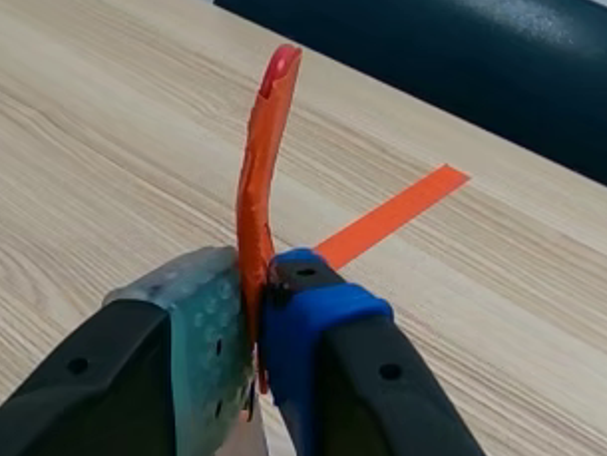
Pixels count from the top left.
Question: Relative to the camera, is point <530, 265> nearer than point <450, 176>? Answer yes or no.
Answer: Yes

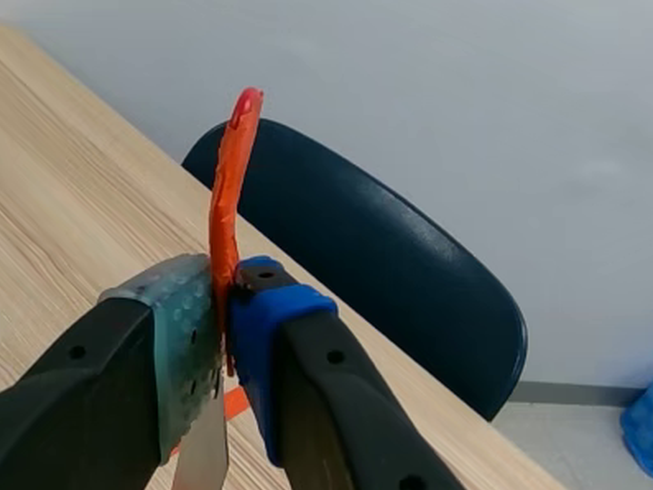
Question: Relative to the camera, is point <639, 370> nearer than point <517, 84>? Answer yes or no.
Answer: No

